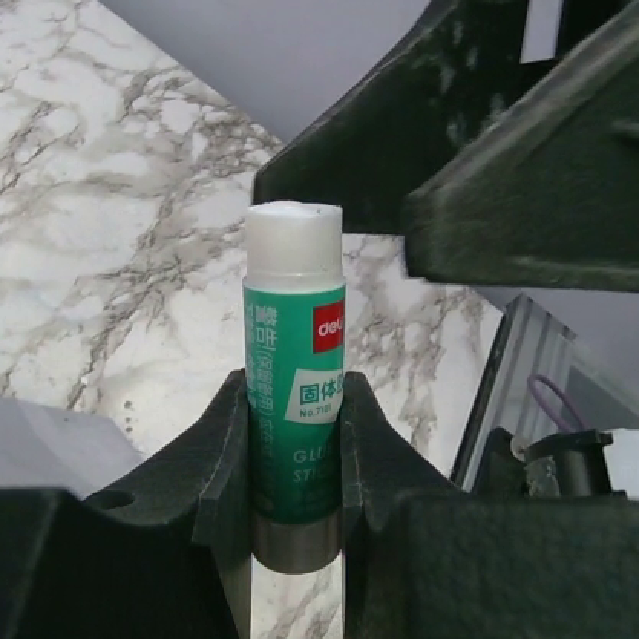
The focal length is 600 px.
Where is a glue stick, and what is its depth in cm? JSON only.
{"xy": [296, 281], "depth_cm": 10.6}
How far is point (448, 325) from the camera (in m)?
0.679
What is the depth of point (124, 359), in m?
0.478
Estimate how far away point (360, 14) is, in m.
0.608
